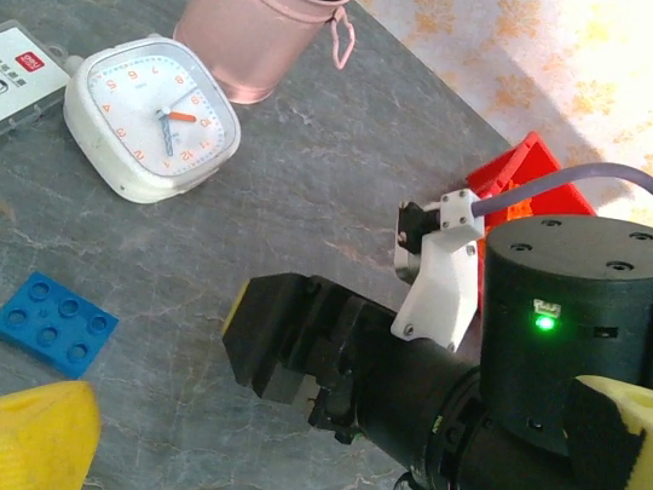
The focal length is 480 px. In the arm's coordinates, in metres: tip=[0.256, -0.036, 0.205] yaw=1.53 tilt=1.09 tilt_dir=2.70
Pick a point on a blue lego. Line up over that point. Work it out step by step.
Blue lego: at (52, 323)
Going straight down, the gripper lands at: (99, 454)
Error right in the image ≈ -0.038 m
Error up in the image ≈ 0.055 m
Image right, in the arm's axes = (cos(yaw), sin(yaw)) = (cos(1.53), sin(1.53)) = (0.041, 0.999)
Image up, in the arm's axes = (-sin(yaw), cos(yaw)) = (-0.999, 0.041)
Move = error right × image right + error up × image up = -0.038 × (0.041, 0.999) + 0.055 × (-0.999, 0.041) = (-0.057, -0.036) m
Goal = tip + move = (0.256, -0.036) + (-0.057, -0.036) = (0.199, -0.072) m
Distance to move = √((-0.057)² + (-0.036)²) = 0.067 m
Lined up to begin with (within 0.02 m)? 0.067 ≥ 0.02, so no
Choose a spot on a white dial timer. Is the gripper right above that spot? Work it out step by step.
White dial timer: at (149, 116)
Going straight down, the gripper lands at: (99, 454)
Error right in the image ≈ -0.018 m, ignoring height (the point only appears right of the landing spot because of the viewpoint)
Error up in the image ≈ 0.185 m
Image right, in the arm's axes = (cos(yaw), sin(yaw)) = (cos(1.53), sin(1.53)) = (0.041, 0.999)
Image up, in the arm's axes = (-sin(yaw), cos(yaw)) = (-0.999, 0.041)
Move = error right × image right + error up × image up = -0.018 × (0.041, 0.999) + 0.185 × (-0.999, 0.041) = (-0.186, -0.010) m
Goal = tip + move = (0.256, -0.036) + (-0.186, -0.010) = (0.070, -0.046) m
Distance to move = √((-0.186)² + (-0.010)²) = 0.186 m
Lined up (within 0.02 m)? 0.186 ≥ 0.02, so no
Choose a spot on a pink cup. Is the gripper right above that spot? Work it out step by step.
Pink cup: at (248, 23)
Going straight down, the gripper lands at: (99, 454)
Error right in the image ≈ 0.024 m
Error up in the image ≈ 0.257 m
Image right, in the arm's axes = (cos(yaw), sin(yaw)) = (cos(1.53), sin(1.53)) = (0.041, 0.999)
Image up, in the arm's axes = (-sin(yaw), cos(yaw)) = (-0.999, 0.041)
Move = error right × image right + error up × image up = 0.024 × (0.041, 0.999) + 0.257 × (-0.999, 0.041) = (-0.256, 0.035) m
Goal = tip + move = (0.256, -0.036) + (-0.256, 0.035) = (0.000, -0.001) m
Distance to move = √((-0.256)² + 0.035²) = 0.258 m
Lined up (within 0.02 m)? 0.258 ≥ 0.02, so no
